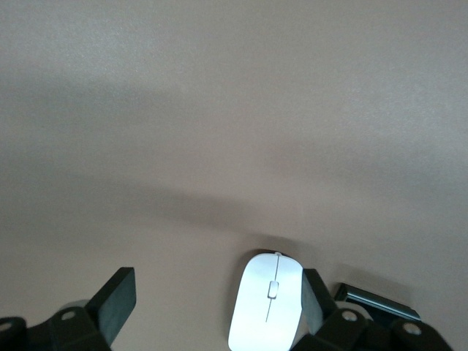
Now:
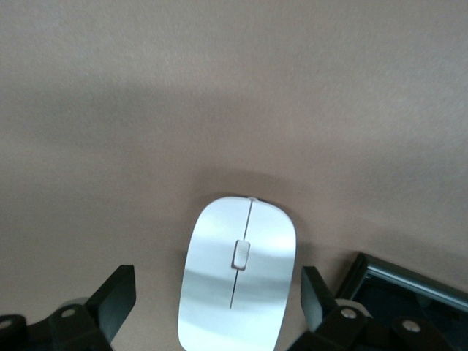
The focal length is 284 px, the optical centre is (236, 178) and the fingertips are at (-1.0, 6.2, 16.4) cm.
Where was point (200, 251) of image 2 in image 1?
[247, 289]
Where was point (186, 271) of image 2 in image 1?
[238, 301]
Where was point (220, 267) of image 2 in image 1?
[260, 297]
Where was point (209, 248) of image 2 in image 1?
[253, 287]
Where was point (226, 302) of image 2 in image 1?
[263, 318]
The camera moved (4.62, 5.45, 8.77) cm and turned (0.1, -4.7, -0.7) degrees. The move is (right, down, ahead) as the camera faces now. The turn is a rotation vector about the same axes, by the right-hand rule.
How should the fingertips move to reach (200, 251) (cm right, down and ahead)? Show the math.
In image 1: (247, 289)
Lens distortion: small
Corrected for the turn = (247, 289) rotated by (-0.1, 4.7, 0.7) degrees = (269, 291)
Parallax in x = 269 - 200 = 69 px
Pixels from centre = 269 - 236 = 33 px
Depth = (focal length * move right - pixels from centre * move ahead) / parallax = (284 * 4.62 - 33 * 8.77) / 69 = (1312.08 - 289.41) / 69 = 1022.67 / 69 = 14.8 cm
Right of the camera = (x - centre x) * depth / focal length = (200 - 236) * 14.8 / 284 = -1.9 cm
Down from the camera = (y - centre y) * depth / focal length = (251 - 178) * 14.8 / 284 = 3.8 cm
From the fingertips = (right, down, depth) - fingertips = (-1.9, 3.8, 14.8) - (-1.0, 6.2, 16.4) = (-0.9, -2.4, -1.6) cm
Between the fingers? no
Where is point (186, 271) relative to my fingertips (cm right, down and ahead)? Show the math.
In image 1: (238, 301)
Lens distortion: small
Corrected for the turn = (238, 301) rotated by (-0.1, 4.7, 0.7) degrees = (260, 302)
Parallax in x = 260 - 186 = 74 px
Pixels from centre = 260 - 236 = 24 px
Depth = (focal length * move right - pixels from centre * move ahead) / parallax = (284 * 4.62 - 24 * 8.77) / 74 = (1312.08 - 210.48) / 74 = 1101.6 / 74 = 14.9 cm
Right of the camera = (x - centre x) * depth / focal length = (186 - 236) * 14.9 / 284 = -2.6 cm
Down from the camera = (y - centre y) * depth / focal length = (271 - 178) * 14.9 / 284 = 4.9 cm
From the fingertips = (right, down, depth) - fingertips = (-2.6, 4.9, 14.9) - (-1.0, 6.2, 16.4) = (-1.6, -1.3, -1.5) cm
Between the fingers? maybe
